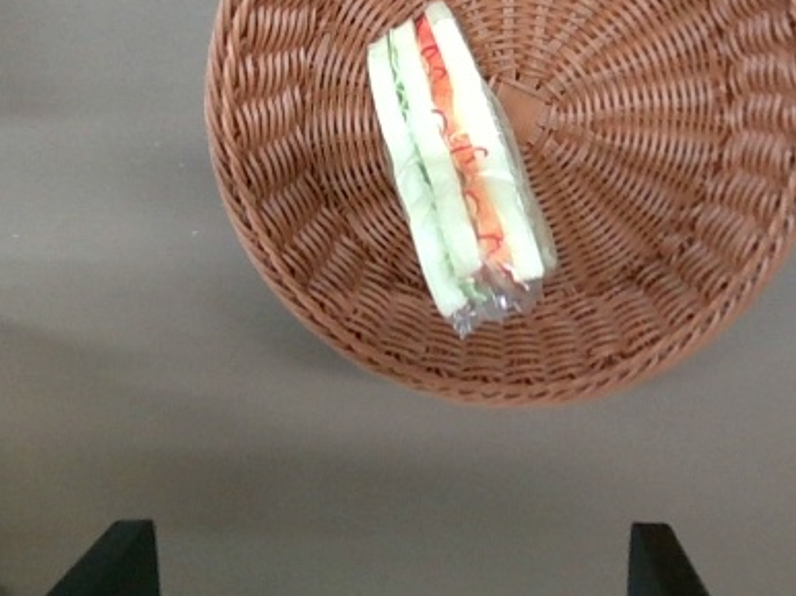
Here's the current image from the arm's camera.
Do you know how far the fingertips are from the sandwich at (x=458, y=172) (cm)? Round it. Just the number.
20
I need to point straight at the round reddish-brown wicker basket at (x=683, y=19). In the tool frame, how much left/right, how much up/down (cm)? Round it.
right by 12, up by 14
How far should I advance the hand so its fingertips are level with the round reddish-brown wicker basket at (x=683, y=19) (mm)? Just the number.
256
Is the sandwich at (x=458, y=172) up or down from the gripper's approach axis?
up
